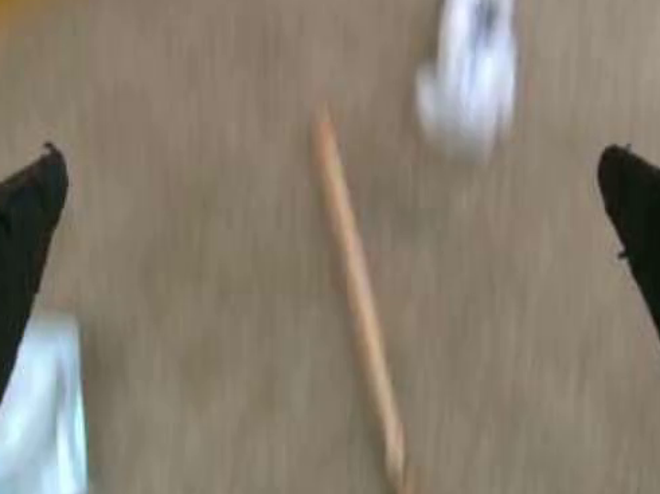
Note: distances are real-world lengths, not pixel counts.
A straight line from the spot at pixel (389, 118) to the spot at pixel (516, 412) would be 7.4 inches long.
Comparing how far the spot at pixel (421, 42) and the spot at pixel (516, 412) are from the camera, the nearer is the spot at pixel (516, 412).
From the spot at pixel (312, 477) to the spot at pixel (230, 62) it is 10.9 inches.
